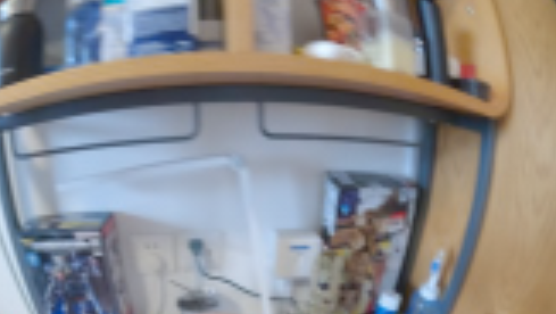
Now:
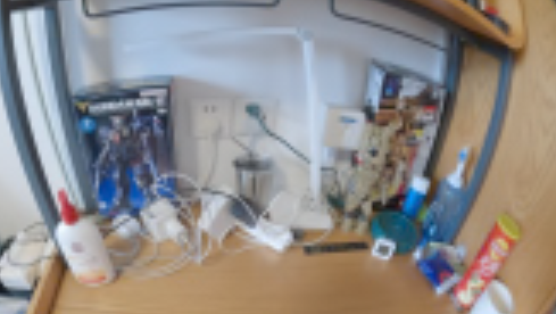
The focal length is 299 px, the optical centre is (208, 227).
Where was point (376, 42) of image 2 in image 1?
[332, 149]
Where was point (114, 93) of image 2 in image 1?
[52, 233]
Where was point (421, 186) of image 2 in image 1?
[390, 302]
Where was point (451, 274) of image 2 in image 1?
out of view
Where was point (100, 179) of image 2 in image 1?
[51, 310]
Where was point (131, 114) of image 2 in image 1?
[70, 254]
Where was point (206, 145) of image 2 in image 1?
[152, 280]
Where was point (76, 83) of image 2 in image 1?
[25, 213]
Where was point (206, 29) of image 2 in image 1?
[141, 160]
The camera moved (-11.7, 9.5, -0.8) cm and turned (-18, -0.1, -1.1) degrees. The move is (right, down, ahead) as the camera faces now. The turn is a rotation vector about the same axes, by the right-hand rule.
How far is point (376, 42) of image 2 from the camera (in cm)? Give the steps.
In image 1: (332, 149)
Lens distortion: too large to triangulate
Depth by eye ≈ 47.6 cm
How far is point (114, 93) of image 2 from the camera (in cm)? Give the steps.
In image 1: (52, 233)
Lens distortion: too large to triangulate
Depth by eye ≈ 49.8 cm
